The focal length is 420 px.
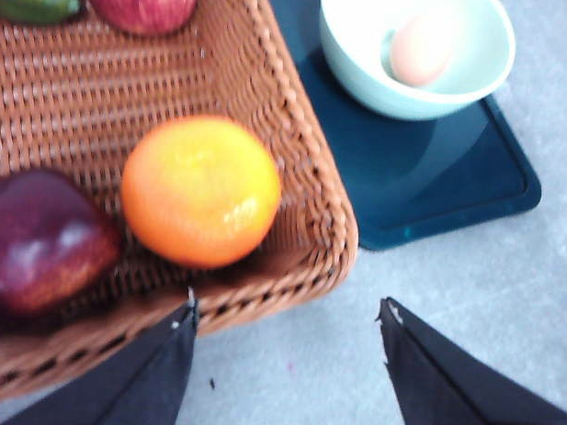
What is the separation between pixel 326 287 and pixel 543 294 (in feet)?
0.620

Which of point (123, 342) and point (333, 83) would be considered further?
point (333, 83)

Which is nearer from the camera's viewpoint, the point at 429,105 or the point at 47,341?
the point at 47,341

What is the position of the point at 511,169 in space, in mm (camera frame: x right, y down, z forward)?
(174, -33, 317)

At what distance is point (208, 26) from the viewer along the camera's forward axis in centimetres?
28.3

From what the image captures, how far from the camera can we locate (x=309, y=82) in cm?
30.8

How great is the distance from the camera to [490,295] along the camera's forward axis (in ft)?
0.911

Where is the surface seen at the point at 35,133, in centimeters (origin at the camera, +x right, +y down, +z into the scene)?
(-14.1, -4.5, 24.3)

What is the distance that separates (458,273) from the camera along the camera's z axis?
27.9 cm

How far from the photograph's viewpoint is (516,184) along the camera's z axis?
1.023 feet

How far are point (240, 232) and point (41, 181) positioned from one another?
0.084 m

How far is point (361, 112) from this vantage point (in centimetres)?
31.0

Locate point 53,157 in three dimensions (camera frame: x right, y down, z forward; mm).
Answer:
(-130, -31, 241)

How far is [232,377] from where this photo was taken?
0.227m

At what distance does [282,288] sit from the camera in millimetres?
184

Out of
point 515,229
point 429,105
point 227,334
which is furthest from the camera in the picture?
point 515,229

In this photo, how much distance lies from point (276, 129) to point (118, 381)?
172 millimetres

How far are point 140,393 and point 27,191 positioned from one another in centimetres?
12.1

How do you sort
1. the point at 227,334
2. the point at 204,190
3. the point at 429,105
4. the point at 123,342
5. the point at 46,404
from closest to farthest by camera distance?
the point at 46,404 → the point at 123,342 → the point at 204,190 → the point at 227,334 → the point at 429,105

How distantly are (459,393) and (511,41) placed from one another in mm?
292

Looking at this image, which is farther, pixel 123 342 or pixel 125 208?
pixel 125 208

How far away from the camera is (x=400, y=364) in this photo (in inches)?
4.22

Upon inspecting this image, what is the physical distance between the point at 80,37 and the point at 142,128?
0.259 ft
